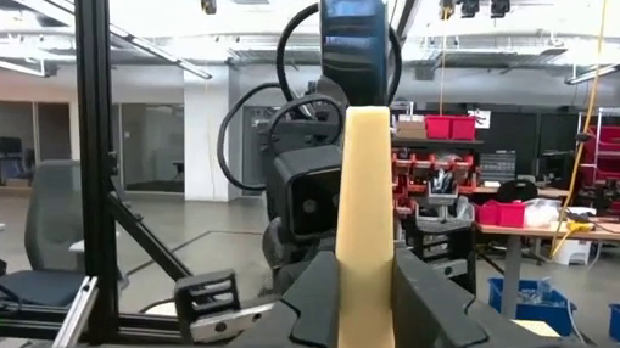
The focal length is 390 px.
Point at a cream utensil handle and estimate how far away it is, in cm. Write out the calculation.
Pixel: (366, 222)
Endpoints: (338, 260), (392, 260)
Apparent size = 392 − 338 = 54 px
Physical size ≈ 1.4 cm
Distance = focal length × physical size ÷ apparent size = 390 × 1.4 ÷ 54 = 10.1 cm
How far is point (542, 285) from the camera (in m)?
2.801
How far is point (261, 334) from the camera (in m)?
0.062
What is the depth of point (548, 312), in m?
2.430
